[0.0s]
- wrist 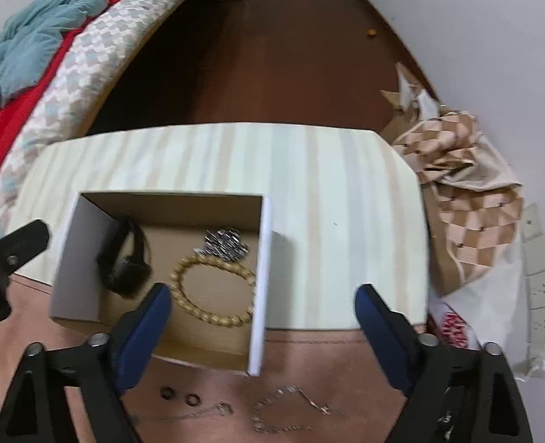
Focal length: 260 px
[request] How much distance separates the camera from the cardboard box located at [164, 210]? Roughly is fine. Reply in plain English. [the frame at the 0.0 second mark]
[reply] Roughly 206 millimeters from the viewpoint.
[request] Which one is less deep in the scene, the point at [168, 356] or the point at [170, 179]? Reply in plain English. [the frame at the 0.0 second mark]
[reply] the point at [168, 356]
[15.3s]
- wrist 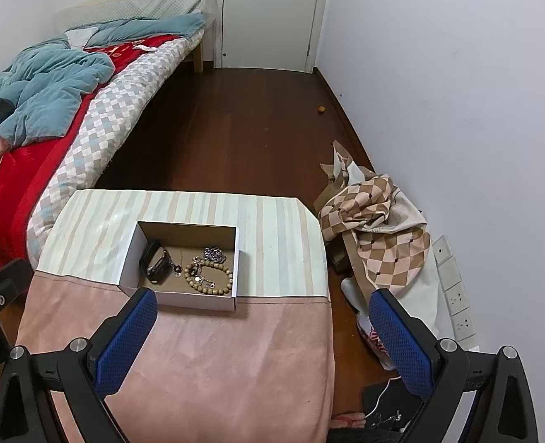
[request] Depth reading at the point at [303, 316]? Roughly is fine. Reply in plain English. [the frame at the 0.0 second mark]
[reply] It's roughly 208 millimeters from the lens.
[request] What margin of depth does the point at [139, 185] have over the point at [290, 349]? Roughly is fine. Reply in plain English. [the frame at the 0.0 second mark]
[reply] Around 63 millimeters deeper.
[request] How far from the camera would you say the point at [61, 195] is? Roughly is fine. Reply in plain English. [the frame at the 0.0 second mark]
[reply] 263 millimeters.
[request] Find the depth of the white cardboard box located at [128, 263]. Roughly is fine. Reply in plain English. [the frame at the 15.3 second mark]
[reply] About 349 millimeters.
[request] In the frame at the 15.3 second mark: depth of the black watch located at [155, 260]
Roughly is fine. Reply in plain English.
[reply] The depth is 419 millimeters.
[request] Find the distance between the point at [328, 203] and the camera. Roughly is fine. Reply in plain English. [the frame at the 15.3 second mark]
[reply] Estimated at 873 millimeters.
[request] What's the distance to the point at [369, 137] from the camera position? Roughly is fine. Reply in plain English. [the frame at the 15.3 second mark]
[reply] Somewhere near 1246 millimeters.
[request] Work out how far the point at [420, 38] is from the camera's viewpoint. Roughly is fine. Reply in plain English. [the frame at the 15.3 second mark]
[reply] I'd estimate 683 millimeters.
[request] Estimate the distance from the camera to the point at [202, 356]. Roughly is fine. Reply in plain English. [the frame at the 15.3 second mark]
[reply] Roughly 338 millimeters.
